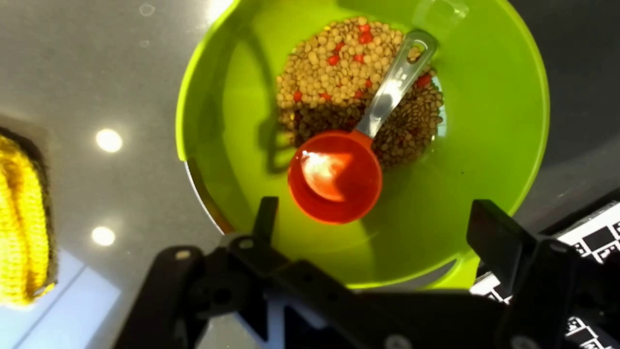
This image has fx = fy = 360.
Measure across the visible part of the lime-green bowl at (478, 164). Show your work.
True size ~ 18.4 cm
Opposite edges: (177, 143), (545, 143)
Apparent size = 545 - 177 = 368 px
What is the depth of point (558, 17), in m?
0.23
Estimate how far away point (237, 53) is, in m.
0.20
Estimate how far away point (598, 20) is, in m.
0.23
